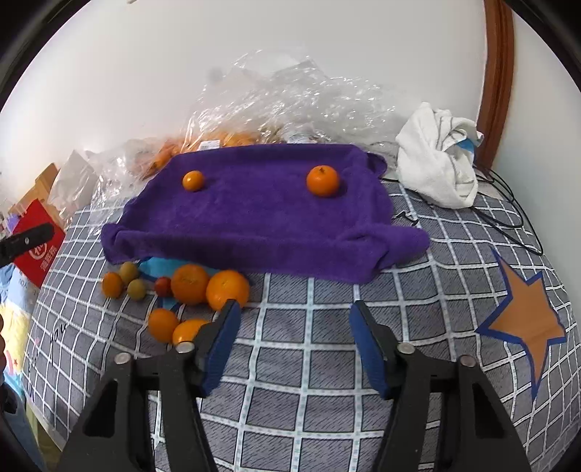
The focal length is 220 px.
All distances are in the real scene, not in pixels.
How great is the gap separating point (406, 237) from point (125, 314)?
1.008 feet

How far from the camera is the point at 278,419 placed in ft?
0.429

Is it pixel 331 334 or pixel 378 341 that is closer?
pixel 378 341

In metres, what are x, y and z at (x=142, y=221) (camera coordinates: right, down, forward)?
(-0.228, -0.039, 0.277)

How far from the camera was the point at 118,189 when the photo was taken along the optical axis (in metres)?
0.341

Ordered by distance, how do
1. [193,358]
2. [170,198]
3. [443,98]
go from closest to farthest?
[193,358], [170,198], [443,98]

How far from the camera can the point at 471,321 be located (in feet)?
0.514

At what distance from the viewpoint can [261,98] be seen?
372 millimetres

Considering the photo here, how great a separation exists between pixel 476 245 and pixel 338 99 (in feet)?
1.118

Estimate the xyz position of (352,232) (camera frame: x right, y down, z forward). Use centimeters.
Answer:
(5.4, -1.4, 20.5)

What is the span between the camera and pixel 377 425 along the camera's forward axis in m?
0.119

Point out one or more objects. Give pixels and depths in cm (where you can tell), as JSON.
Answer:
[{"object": "white cloth", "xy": [436, 163], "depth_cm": 23.1}, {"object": "small red fruit", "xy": [163, 285], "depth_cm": 20.2}, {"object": "grey checked bedcover", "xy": [309, 345], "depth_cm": 17.2}, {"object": "red box", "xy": [51, 249]}, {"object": "purple towel", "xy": [254, 214], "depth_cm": 27.4}]

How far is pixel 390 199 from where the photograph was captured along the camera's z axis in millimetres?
253

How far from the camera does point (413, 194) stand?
0.931ft

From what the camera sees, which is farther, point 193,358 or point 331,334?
point 331,334

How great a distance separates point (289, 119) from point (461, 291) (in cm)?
38.8

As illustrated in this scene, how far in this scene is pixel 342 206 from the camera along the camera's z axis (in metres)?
0.271

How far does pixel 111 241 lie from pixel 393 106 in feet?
1.708
